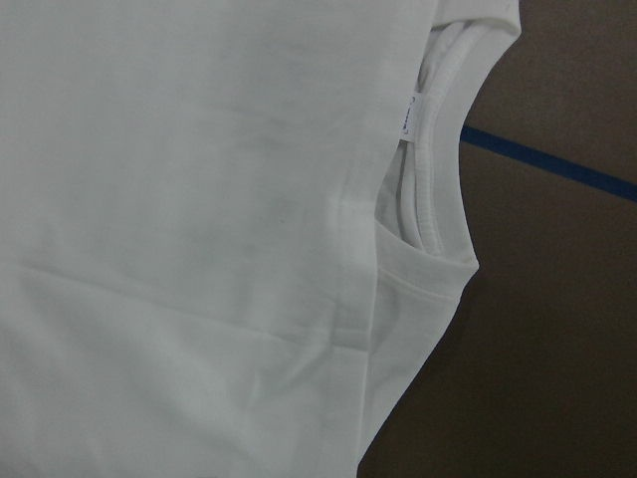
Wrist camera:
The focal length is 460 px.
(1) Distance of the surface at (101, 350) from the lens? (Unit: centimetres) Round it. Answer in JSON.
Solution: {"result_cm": 27}
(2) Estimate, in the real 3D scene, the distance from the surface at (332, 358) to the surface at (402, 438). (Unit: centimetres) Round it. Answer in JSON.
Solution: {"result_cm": 6}
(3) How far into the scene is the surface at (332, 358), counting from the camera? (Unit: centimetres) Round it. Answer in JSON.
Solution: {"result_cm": 26}
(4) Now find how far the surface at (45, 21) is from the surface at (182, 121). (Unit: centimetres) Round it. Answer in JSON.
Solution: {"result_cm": 12}
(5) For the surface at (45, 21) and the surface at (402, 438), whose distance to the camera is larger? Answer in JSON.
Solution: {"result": "surface at (45, 21)"}
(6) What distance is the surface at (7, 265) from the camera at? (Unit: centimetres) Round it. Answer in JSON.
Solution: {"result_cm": 28}
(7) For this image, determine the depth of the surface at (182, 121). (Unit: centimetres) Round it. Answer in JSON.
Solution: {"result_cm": 29}
